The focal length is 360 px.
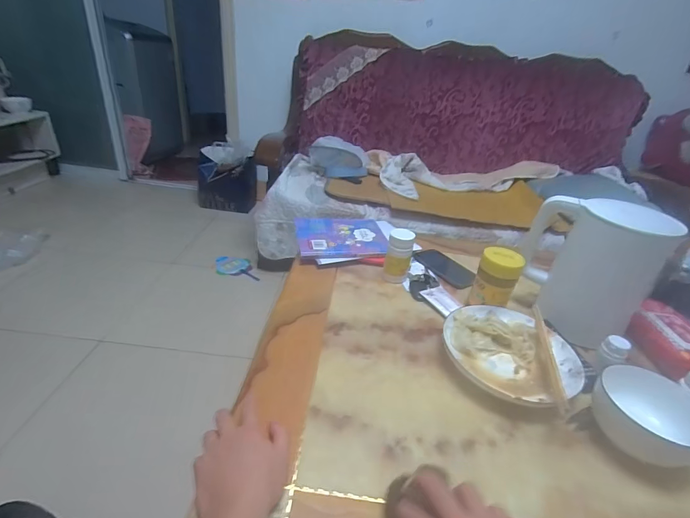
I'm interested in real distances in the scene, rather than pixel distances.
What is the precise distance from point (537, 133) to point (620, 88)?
1.324 feet

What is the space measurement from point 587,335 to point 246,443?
2.076ft

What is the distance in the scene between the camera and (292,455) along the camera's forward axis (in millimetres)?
421

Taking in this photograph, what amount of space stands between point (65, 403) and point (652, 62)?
2793 mm

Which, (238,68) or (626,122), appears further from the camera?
(238,68)

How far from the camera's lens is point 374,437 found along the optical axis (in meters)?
0.448

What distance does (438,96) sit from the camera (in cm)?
170.2

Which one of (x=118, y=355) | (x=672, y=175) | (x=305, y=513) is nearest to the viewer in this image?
(x=305, y=513)

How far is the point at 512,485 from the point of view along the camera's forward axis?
0.418 metres

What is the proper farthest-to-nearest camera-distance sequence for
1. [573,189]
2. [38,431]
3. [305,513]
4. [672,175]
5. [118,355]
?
[672,175] → [573,189] → [118,355] → [38,431] → [305,513]

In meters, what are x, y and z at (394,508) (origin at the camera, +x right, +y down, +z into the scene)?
(0.050, 0.252, 0.363)

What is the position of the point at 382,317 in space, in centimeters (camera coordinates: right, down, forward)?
(6.8, 10.6, 65.3)

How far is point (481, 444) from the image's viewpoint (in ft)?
1.506

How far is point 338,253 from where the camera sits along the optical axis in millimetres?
789

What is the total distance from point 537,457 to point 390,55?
1.712 metres

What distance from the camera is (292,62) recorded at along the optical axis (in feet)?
6.218

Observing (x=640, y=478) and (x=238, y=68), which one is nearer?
(x=640, y=478)

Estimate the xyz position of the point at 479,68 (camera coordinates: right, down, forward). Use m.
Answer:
(0.636, -0.896, 1.689)

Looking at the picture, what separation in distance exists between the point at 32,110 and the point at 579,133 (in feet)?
9.668

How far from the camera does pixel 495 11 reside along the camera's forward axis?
1.725 meters

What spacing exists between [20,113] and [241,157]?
1321 mm

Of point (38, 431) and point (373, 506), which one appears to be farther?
point (38, 431)

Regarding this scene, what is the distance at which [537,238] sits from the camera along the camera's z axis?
2.266 feet
